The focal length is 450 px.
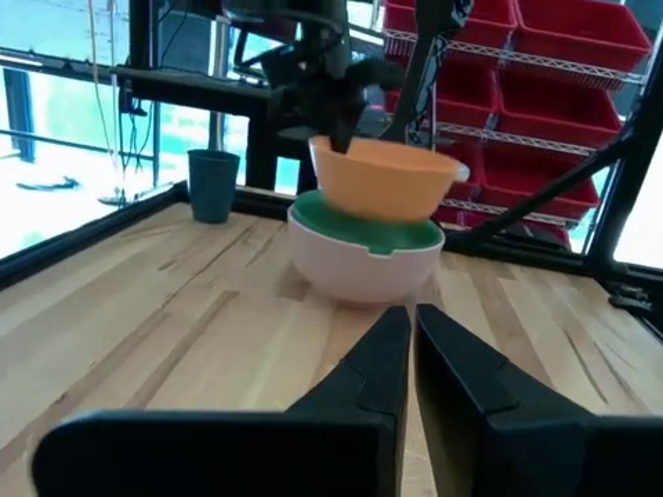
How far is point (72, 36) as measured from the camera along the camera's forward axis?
10.615 feet

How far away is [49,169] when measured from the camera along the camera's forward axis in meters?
3.71

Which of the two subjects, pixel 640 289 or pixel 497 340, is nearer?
pixel 497 340

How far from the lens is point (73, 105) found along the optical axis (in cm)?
350.8

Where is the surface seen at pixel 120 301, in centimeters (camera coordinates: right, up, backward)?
(-21.0, -5.3, -46.2)

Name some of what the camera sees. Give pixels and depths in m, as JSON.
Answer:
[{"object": "small dark blue cup", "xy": [213, 187], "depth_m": 0.701}, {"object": "dark green bowl", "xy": [368, 228], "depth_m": 0.478}]

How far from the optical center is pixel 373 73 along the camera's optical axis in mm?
484

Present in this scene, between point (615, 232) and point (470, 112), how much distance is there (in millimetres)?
443

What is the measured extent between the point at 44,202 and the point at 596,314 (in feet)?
11.61

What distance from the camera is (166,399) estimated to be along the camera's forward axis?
34.0 centimetres

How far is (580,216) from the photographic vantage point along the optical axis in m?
0.84

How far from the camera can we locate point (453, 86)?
1112 millimetres

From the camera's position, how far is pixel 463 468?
6.6 centimetres

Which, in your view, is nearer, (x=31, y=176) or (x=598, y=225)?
(x=598, y=225)

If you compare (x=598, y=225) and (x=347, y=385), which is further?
(x=598, y=225)

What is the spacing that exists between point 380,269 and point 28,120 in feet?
13.35

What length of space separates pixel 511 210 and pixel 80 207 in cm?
321.9

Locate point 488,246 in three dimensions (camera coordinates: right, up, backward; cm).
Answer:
(28.0, 0.4, -77.7)
